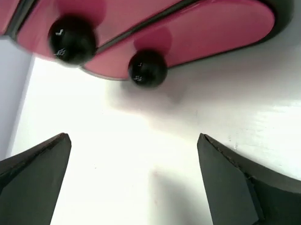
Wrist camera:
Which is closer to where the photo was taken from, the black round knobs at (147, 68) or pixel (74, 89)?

black round knobs at (147, 68)

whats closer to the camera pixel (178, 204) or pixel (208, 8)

pixel (208, 8)

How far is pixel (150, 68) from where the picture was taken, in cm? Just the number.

17.3

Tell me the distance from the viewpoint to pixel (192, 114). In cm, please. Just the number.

18.4

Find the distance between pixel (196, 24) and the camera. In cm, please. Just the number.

13.4

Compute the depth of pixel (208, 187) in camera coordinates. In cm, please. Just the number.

12.8

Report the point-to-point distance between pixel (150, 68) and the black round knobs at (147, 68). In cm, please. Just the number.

0.2

